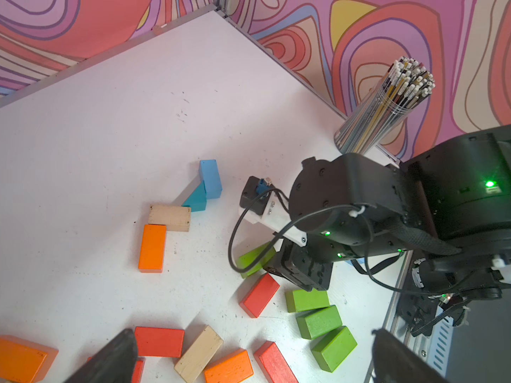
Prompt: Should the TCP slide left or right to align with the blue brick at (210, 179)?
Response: Left

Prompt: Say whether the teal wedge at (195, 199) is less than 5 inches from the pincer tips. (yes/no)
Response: No

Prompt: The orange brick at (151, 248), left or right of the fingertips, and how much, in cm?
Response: 13.7 centimeters left

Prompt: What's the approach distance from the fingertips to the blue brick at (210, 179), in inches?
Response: Around 12.2 inches

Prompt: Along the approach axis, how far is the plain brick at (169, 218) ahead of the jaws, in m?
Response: Around 0.245 meters

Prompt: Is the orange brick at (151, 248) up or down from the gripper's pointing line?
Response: Down

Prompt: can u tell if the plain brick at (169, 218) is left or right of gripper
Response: Left

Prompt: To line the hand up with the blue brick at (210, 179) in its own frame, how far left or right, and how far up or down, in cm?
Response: 6.8 centimeters left and 5.1 centimeters down

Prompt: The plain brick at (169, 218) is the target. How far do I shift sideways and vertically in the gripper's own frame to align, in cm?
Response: 12.1 centimeters left and 8.4 centimeters down

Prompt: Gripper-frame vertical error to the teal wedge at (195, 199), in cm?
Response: 7.0 centimeters down

